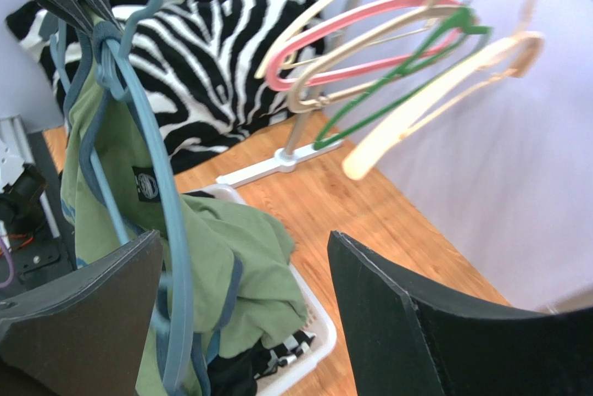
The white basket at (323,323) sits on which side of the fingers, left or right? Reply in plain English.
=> The lateral correction needed for the white basket at (323,323) is to the right.
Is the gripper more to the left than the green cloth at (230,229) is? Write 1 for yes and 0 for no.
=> 0
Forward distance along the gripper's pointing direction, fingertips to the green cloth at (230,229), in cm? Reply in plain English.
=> The forward distance from the fingertips along the tool axis to the green cloth at (230,229) is 19.3 cm.
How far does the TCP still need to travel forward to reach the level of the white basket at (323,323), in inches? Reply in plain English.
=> The forward distance from the fingertips along the tool axis to the white basket at (323,323) is 4.5 in.
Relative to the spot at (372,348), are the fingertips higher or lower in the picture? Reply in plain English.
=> In the picture, the fingertips appear higher than the spot at (372,348).
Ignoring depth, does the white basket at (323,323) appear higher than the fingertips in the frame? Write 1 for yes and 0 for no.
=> 0.
